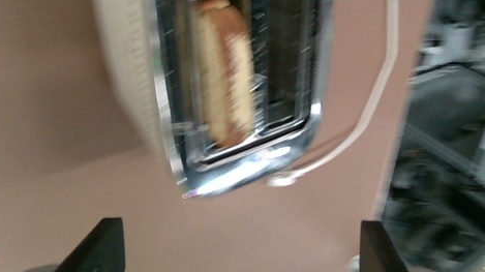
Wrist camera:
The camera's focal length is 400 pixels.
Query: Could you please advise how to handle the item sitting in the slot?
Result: Grip it gently and lift it straight out of the slot.
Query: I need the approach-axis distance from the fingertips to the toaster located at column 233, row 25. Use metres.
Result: 0.103 m.
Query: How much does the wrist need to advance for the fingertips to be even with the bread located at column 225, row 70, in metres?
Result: 0.106 m.
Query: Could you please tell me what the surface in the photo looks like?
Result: A plain, pinkish-brown surface
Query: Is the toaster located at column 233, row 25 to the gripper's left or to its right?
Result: Left.
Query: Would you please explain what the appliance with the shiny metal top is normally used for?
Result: It is normally used for browning slices of food with heat.
